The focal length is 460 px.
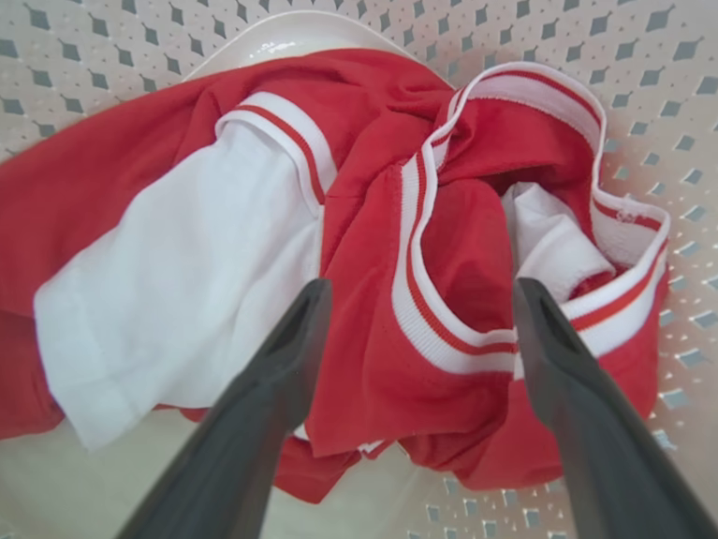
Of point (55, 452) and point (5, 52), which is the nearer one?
point (5, 52)

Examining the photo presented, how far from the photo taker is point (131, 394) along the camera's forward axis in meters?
0.17

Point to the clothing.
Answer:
(382, 154)

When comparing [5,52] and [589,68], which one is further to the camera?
[589,68]

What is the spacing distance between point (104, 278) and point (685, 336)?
0.19 metres

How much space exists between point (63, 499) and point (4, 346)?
0.06m

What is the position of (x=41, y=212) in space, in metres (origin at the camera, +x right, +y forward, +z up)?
(-0.109, 0.169, 0.020)

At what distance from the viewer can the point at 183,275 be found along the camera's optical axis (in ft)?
0.55

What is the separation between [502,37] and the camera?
187 mm

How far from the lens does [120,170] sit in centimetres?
18.0

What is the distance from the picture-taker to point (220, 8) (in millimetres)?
188

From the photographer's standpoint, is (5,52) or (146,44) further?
(146,44)

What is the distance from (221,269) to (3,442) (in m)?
0.10

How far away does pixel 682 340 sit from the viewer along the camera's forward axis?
0.420 ft

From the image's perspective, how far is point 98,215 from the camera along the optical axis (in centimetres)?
17.8

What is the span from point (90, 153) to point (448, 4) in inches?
6.01

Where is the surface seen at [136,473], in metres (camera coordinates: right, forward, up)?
(-0.090, 0.193, -0.083)

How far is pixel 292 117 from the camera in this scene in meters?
0.17
